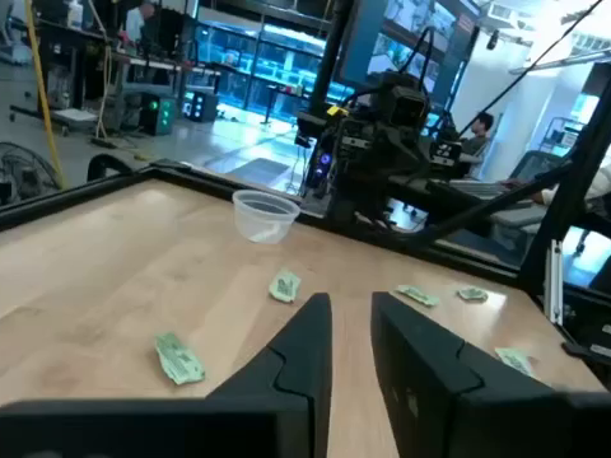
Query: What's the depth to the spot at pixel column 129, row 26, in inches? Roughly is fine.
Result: 160 in
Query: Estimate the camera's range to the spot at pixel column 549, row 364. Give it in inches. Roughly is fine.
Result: 20 in
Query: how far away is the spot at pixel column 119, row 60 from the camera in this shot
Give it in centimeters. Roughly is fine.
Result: 393 cm
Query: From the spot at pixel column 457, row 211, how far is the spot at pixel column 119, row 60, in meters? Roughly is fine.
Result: 3.96 m
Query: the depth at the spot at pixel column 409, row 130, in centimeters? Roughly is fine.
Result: 59 cm
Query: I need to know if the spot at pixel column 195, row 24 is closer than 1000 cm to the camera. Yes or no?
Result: yes
